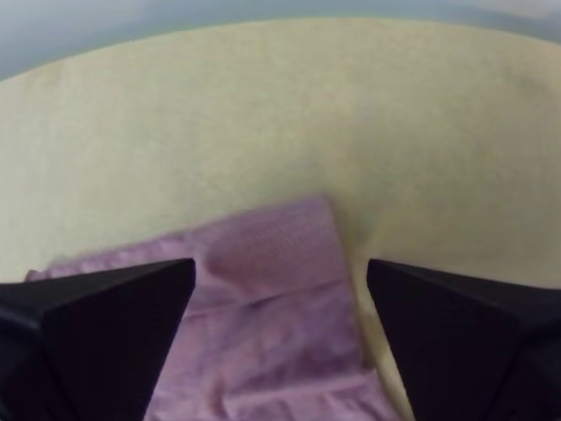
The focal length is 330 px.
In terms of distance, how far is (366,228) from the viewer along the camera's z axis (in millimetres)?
130

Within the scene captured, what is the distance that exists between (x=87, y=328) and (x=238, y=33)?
0.496ft

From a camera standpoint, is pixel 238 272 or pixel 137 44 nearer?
pixel 238 272

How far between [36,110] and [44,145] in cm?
3.0

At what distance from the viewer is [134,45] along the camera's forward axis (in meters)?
0.15

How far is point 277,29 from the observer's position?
0.15 m

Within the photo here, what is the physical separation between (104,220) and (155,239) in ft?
0.10

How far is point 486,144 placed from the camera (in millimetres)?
132

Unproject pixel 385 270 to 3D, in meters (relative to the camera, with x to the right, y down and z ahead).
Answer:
(0.032, 0.019, 0.097)

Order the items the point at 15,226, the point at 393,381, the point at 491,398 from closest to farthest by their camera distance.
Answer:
1. the point at 491,398
2. the point at 393,381
3. the point at 15,226

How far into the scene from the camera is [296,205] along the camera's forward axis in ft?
0.44

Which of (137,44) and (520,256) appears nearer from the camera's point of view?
(520,256)

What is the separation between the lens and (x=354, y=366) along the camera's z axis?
0.12 meters

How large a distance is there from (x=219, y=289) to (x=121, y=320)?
2.54 inches

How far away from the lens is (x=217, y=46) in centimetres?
15.0

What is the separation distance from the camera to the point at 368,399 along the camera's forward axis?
0.12 meters

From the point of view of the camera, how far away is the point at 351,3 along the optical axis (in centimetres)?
18.1

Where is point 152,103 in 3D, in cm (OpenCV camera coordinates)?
(-6.4, -5.2, 14.6)

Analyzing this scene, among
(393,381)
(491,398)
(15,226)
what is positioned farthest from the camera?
(15,226)

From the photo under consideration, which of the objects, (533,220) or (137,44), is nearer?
(533,220)

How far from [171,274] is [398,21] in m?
0.16

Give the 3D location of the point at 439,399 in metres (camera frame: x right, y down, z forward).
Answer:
(0.040, 0.050, 0.067)

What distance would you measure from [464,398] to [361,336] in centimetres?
6.6
